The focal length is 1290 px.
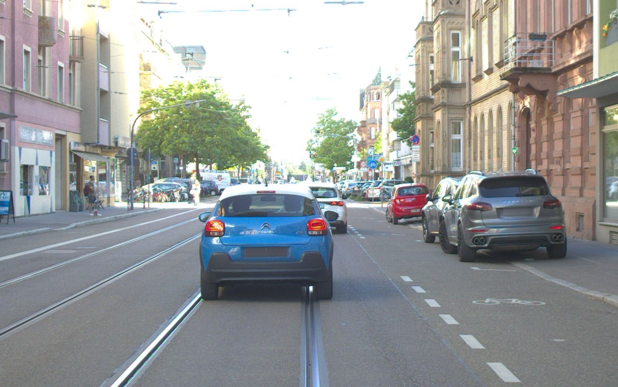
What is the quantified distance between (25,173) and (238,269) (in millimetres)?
35468

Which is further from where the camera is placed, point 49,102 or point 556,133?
point 49,102

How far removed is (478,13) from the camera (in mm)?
53617

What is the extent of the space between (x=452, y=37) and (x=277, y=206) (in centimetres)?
3971

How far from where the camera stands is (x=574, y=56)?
1333 inches

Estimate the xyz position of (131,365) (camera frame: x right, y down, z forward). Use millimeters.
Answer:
(-1481, 1423, 10766)

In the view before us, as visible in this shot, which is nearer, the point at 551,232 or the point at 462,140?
the point at 551,232

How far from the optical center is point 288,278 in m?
15.6

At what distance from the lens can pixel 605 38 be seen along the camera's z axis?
3027 centimetres

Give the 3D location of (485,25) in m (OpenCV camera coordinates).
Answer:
(7.05, -6.68, 51.58)

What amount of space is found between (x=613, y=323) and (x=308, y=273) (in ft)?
12.0

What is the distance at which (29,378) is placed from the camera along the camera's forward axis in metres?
9.94

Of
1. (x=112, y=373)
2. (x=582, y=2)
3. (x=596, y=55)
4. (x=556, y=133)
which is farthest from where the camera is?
(x=556, y=133)

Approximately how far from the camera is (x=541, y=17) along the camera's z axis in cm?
3898

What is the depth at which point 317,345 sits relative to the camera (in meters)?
12.3

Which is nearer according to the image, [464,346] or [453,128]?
[464,346]

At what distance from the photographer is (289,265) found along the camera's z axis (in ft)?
51.3

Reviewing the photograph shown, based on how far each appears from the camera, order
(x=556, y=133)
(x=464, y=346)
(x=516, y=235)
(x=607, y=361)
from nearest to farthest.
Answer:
(x=607, y=361)
(x=464, y=346)
(x=516, y=235)
(x=556, y=133)

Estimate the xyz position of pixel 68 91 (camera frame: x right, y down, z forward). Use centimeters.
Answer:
(-1072, -450, 5746)

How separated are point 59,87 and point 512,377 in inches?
1903

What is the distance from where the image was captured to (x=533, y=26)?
4066cm

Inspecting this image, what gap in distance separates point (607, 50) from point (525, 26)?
476 inches

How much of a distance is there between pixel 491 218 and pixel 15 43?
2920cm
